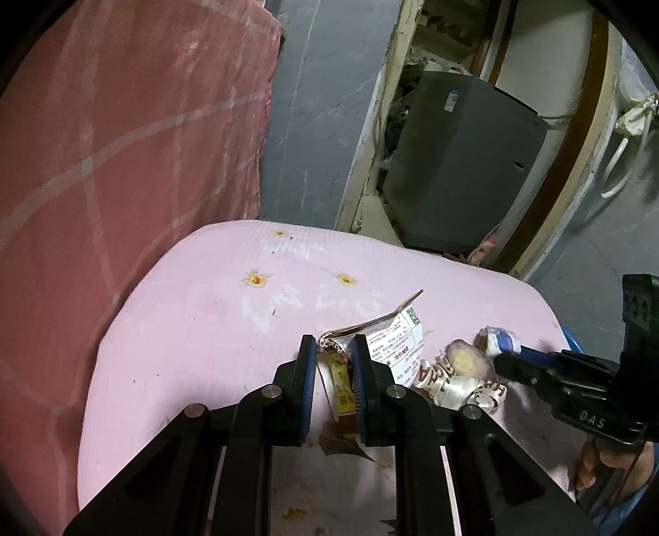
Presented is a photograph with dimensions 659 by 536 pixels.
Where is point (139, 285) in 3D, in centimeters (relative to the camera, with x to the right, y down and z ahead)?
(-14.5, 0.6, 15.1)

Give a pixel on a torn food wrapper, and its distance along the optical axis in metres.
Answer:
(395, 342), 0.126 metres

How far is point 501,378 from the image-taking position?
0.15 meters

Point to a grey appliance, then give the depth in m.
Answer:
(461, 164), 0.843 m

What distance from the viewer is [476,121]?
706 mm

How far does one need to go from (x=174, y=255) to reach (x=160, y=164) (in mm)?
75

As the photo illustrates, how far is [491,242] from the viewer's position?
3.444 ft

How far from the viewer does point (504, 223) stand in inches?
39.57

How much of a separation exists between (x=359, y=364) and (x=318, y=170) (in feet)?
1.75

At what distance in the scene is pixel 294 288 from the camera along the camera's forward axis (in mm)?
173

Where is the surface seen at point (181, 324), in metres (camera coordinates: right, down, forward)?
(-0.091, 0.029, 0.134)

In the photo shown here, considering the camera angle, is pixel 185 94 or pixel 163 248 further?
pixel 163 248

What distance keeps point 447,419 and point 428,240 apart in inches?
46.14

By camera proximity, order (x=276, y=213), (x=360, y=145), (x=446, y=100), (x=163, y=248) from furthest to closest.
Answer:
(x=446, y=100), (x=276, y=213), (x=360, y=145), (x=163, y=248)

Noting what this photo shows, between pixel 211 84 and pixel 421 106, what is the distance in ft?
3.86

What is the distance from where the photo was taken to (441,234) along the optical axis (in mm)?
1102

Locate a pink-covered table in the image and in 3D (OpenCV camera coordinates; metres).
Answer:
[197,330], at (-0.079, 0.031, 0.134)

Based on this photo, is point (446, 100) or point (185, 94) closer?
point (185, 94)

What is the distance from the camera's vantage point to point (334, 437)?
4.41 inches

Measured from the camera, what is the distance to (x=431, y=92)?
2.838 ft

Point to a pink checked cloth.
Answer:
(124, 144)
